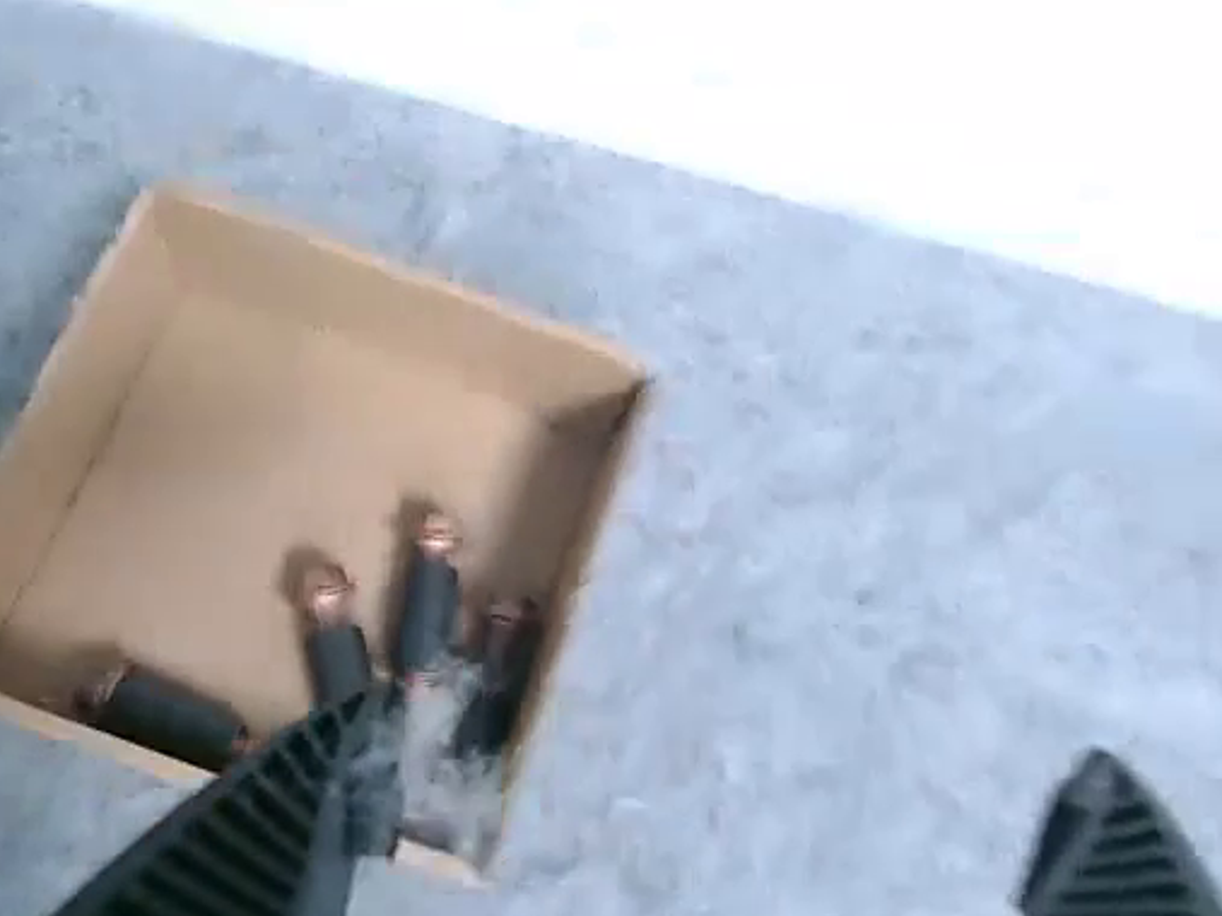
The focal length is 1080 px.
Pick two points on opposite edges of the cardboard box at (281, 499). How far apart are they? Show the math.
Actual size ≈ 14.9 cm
Endpoints: (181, 780), (368, 255)
Size in pixels = √((368 - 181)² + (780 - 255)²) = 557 px
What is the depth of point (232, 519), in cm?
33.1
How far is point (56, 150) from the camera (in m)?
0.37
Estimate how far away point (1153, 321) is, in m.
0.39
